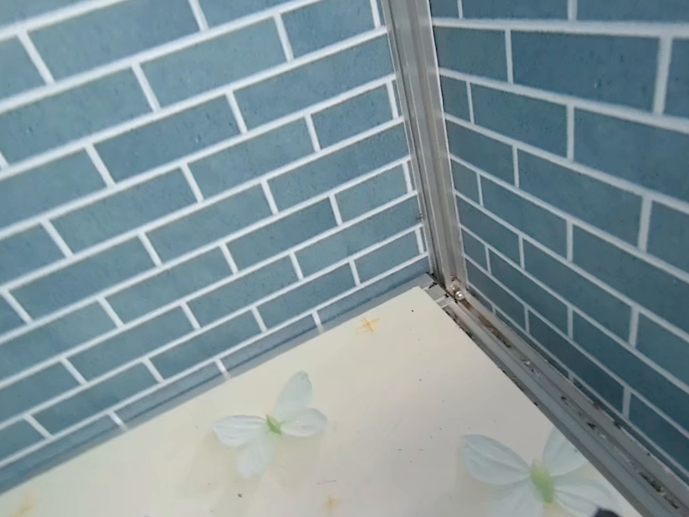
depth at pixel [358, 489] = 13.2 inches
pixel [119, 121] z-depth = 15.6 inches
pixel [173, 449] depth value = 16.9 inches
pixel [429, 512] observed depth = 12.1 inches
depth of pixel [22, 263] = 16.3 inches
